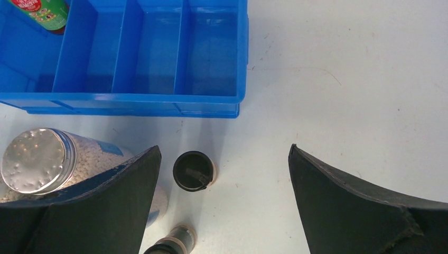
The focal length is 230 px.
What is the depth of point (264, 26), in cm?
38.2
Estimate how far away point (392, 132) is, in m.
0.337
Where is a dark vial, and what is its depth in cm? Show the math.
Pixel: (193, 170)
Opposite edges: (173, 171), (214, 171)
Apparent size = 214 - 173 = 41 px
True size ~ 4.2 cm
Depth = focal length * true size / apparent size = 230 * 4.2 / 41 = 23.6 cm
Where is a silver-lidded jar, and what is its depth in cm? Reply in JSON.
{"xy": [37, 159], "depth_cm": 19.3}
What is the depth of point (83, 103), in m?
0.310
